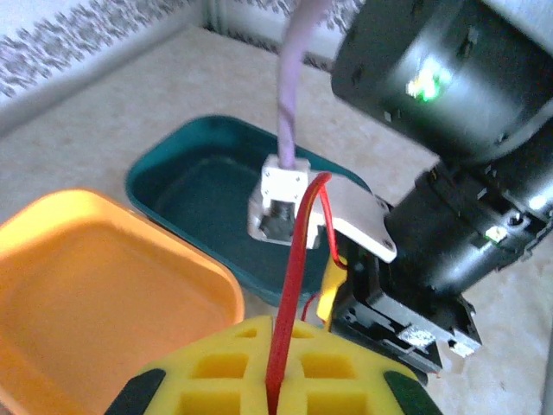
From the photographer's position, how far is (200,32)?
0.68 metres

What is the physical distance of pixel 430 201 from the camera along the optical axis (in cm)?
16.3

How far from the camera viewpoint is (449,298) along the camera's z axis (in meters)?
0.17

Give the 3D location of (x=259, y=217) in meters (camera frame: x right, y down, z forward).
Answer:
(-0.006, 0.004, 0.175)

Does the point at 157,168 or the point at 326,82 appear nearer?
the point at 157,168

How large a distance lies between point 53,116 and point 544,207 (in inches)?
23.44

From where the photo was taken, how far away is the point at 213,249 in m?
0.37

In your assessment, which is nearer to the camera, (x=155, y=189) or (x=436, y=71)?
(x=436, y=71)

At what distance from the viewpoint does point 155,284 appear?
0.35 meters

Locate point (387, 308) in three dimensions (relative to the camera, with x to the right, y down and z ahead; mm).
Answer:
(52, 44, 151)

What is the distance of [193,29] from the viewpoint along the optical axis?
685mm

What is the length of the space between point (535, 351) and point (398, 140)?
29.9 centimetres

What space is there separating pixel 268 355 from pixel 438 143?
3.95 inches

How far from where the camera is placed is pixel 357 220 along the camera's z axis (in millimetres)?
170

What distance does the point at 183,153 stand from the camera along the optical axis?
41.7 cm

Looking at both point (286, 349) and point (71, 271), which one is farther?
point (71, 271)

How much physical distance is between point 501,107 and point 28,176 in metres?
0.51

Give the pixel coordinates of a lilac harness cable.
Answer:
(289, 95)
